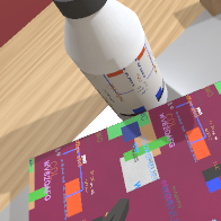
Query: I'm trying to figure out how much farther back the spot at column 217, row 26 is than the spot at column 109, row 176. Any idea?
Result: 5.1 cm
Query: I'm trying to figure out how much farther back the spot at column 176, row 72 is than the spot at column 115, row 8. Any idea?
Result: 9.3 cm
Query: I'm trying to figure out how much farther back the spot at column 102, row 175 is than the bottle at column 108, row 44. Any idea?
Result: 4.9 cm
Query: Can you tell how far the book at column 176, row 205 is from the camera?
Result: 18.6 cm
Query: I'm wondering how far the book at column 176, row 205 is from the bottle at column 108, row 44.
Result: 11.4 cm
